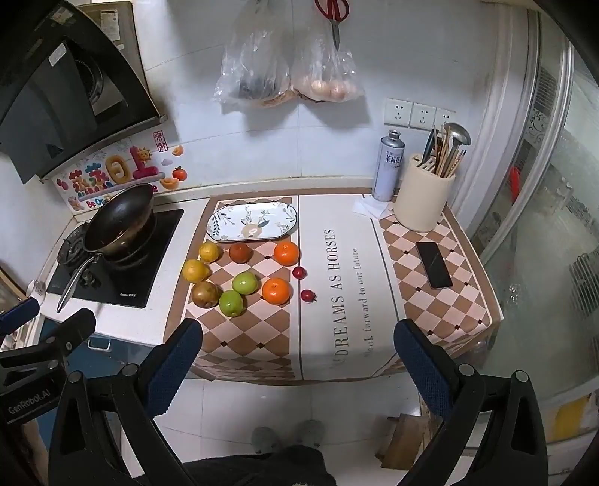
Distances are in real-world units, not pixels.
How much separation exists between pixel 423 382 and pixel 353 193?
2.540 feet

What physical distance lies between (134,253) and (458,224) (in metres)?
1.08

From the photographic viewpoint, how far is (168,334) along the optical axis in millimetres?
482

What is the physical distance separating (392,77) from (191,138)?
0.66 meters

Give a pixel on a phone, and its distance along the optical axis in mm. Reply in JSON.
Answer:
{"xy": [434, 264], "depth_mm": 572}

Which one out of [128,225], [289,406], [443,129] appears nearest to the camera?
[443,129]

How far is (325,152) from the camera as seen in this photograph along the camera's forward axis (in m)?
0.71

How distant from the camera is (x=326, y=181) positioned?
2.589 feet

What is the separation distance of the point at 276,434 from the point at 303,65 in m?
1.45

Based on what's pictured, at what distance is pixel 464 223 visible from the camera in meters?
0.75

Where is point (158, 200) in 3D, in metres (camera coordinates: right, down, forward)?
(-0.577, -0.221, 0.806)

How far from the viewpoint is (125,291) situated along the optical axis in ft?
1.83

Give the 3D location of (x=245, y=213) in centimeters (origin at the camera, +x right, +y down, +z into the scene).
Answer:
(-17.3, -13.0, 72.7)

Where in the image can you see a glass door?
[543,224]

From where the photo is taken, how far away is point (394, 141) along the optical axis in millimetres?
598

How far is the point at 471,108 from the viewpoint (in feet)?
1.66

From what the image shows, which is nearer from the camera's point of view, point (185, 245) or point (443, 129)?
point (443, 129)

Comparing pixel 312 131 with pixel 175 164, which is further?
pixel 175 164

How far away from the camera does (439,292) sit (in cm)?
52.1
